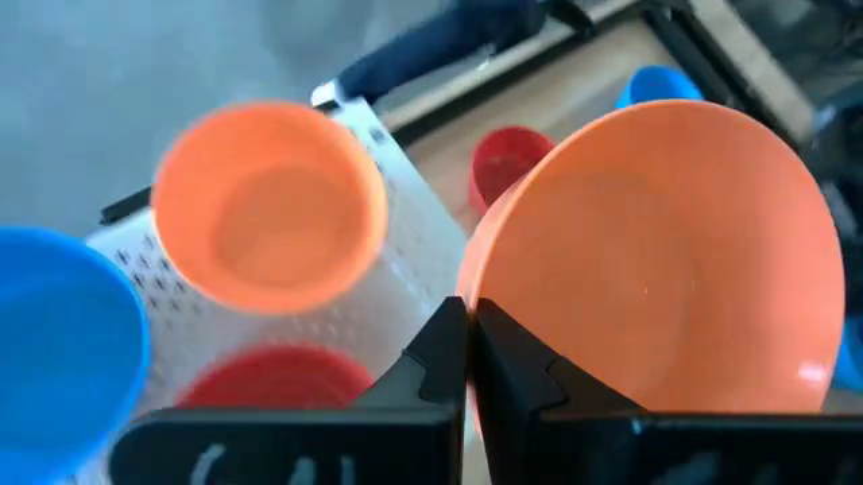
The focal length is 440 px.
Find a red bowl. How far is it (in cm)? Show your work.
Position in the image: (269, 379)
Edges: (204, 375), (368, 375)
Size in the image = 368 - 204 = 164 px
Actual size ≈ 8.6 cm
Distance from the camera = focal length × actual size / size in the image = 440 × 8.6 / 164 = 23.1 cm
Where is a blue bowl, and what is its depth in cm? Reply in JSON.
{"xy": [61, 337], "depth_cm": 22.5}
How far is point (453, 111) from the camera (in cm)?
51.2
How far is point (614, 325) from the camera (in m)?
0.154
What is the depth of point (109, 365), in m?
0.223
